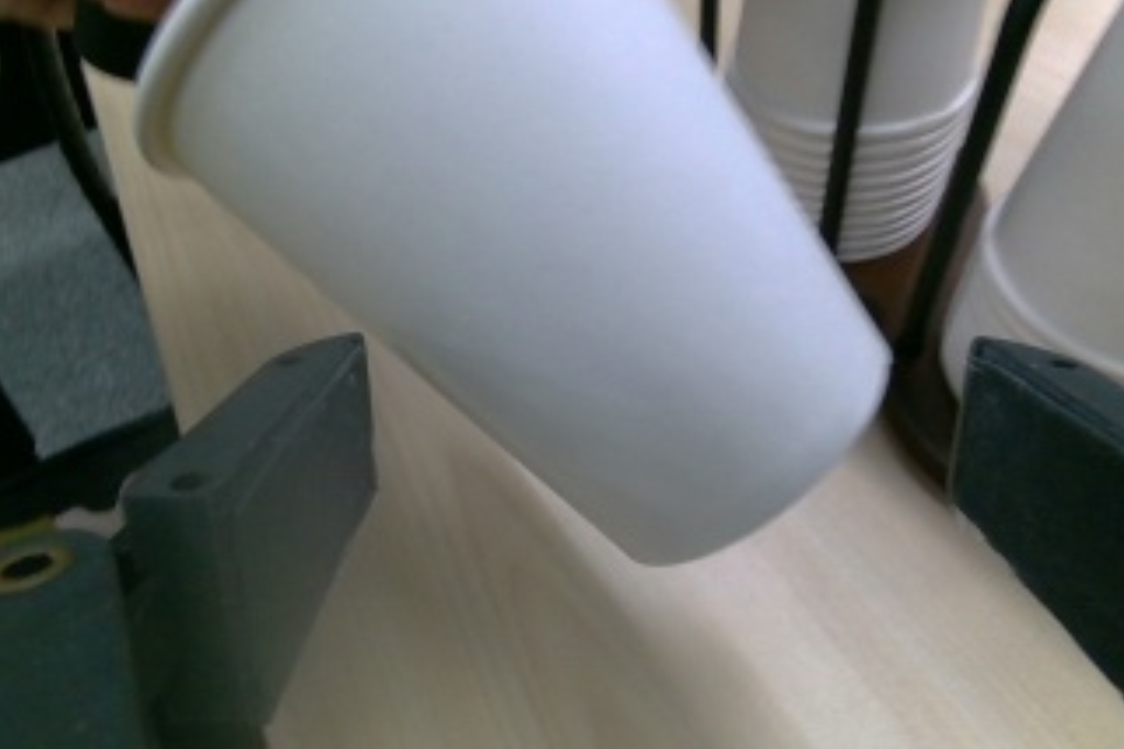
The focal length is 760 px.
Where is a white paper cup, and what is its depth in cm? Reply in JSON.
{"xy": [432, 92], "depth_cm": 9.2}
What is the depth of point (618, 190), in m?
0.10
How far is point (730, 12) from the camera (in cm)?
38.6
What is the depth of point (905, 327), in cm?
21.9
